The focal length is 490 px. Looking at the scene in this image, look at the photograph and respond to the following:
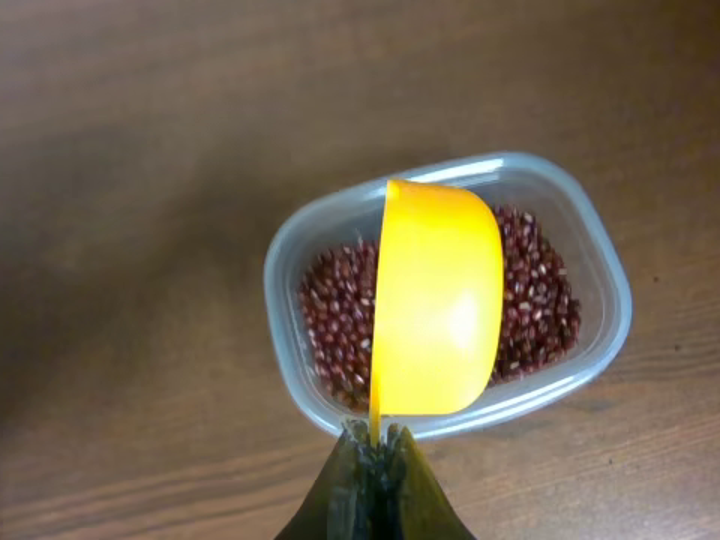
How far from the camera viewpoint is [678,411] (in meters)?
0.263

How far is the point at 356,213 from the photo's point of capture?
0.242 metres

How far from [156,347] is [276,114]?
17.5 centimetres

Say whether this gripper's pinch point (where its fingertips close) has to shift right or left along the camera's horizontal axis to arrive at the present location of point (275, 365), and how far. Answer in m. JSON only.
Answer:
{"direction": "left", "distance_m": 0.053}

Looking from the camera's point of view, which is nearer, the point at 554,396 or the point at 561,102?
the point at 554,396

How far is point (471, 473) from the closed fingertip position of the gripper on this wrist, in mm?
190

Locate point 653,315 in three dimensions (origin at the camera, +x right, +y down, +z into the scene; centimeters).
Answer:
(17.6, 2.7, 28.2)

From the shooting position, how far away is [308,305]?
243 millimetres

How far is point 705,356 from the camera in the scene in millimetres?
272

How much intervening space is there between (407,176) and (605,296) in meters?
0.109

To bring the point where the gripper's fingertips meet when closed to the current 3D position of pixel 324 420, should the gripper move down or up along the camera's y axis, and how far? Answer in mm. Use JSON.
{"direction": "down", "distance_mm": 28}

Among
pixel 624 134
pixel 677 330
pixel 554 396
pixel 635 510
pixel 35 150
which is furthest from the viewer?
pixel 35 150

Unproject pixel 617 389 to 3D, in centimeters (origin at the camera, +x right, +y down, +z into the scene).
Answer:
(14.7, 6.8, 26.9)

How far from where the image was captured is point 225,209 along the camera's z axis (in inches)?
12.68

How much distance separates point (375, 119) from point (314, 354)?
182mm

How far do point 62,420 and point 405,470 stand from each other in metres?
0.280

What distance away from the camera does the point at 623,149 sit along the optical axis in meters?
0.321

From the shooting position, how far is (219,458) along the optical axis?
270 millimetres

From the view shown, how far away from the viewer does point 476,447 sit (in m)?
0.264

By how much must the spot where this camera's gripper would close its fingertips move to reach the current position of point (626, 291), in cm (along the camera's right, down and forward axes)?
(11.5, -2.5, 11.6)

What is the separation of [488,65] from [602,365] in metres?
0.240

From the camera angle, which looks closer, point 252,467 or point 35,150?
point 252,467

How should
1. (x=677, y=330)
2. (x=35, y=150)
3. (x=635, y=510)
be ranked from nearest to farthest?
1. (x=635, y=510)
2. (x=677, y=330)
3. (x=35, y=150)

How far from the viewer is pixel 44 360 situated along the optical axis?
11.60 inches

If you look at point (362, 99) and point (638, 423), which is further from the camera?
point (362, 99)

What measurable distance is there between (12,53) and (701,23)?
1.711 feet

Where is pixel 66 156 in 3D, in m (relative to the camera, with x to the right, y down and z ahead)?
(-0.202, -0.078, 0.343)
